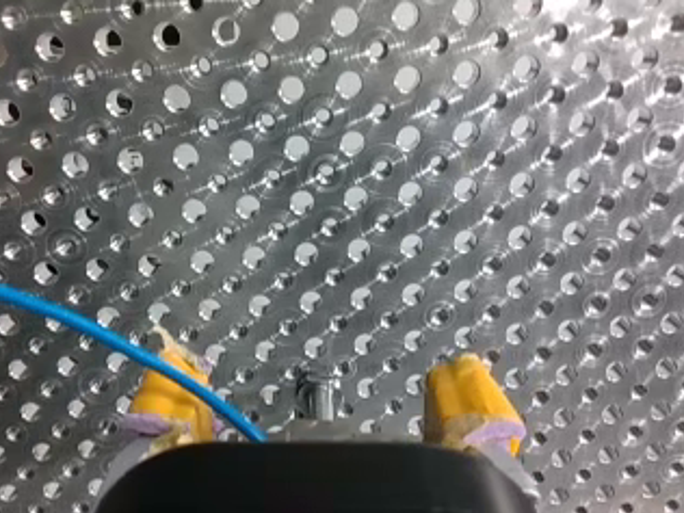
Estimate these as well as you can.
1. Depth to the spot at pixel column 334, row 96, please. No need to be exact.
Approx. 23 cm
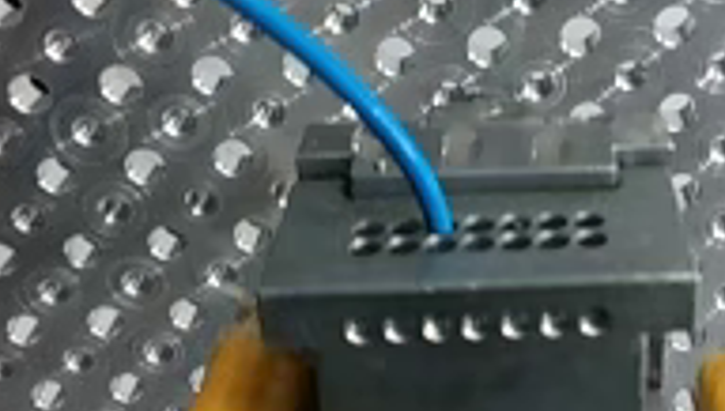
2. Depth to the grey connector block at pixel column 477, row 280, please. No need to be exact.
Approx. 11 cm
